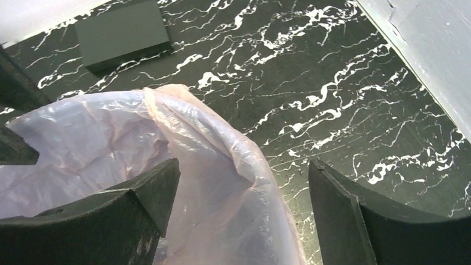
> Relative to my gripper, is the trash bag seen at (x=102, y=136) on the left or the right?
Left
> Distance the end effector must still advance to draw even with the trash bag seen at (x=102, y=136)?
5.6 cm
